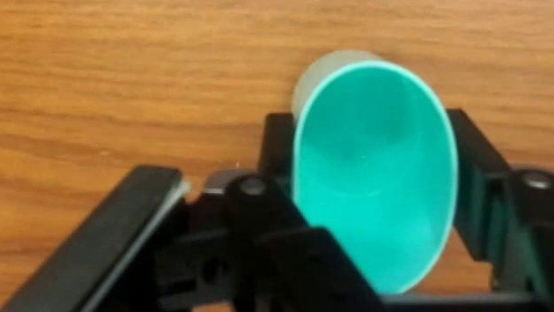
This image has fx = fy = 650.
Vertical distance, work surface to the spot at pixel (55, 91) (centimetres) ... 0.0
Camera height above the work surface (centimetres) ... 22.7
